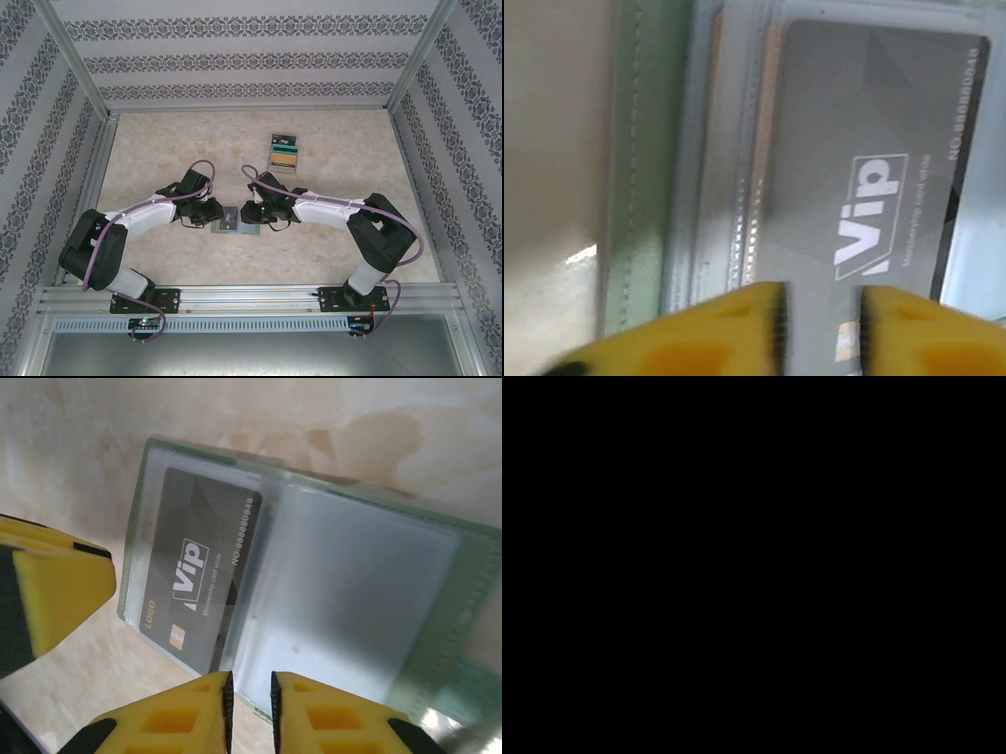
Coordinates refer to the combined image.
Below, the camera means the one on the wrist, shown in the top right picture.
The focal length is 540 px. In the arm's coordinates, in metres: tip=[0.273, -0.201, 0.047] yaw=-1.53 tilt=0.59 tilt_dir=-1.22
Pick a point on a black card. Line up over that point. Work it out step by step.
Black card: pixel (869, 162)
Going straight down, the gripper lands at: (765, 252)
Gap right in the picture ~ 0.025 m
Gap up in the picture ~ 0.016 m
Picture right, in the arm's axes = (cos(yaw), sin(yaw)) = (cos(-1.53), sin(-1.53)) = (0.041, -0.999)
Picture up, in the arm's axes = (-sin(yaw), cos(yaw)) = (0.999, 0.041)
Move = gap right * picture right + gap up * picture up = 0.025 * (0.041, -0.999) + 0.016 * (0.999, 0.041) = (0.017, -0.024) m
Target = tip + move = (0.273, -0.201) + (0.017, -0.024) = (0.290, -0.225) m
Length of the move = sqrt(0.017**2 + (-0.024)**2) = 0.029 m
Lined up already (within 0.02 m)? 0.029 >= 0.02, so no
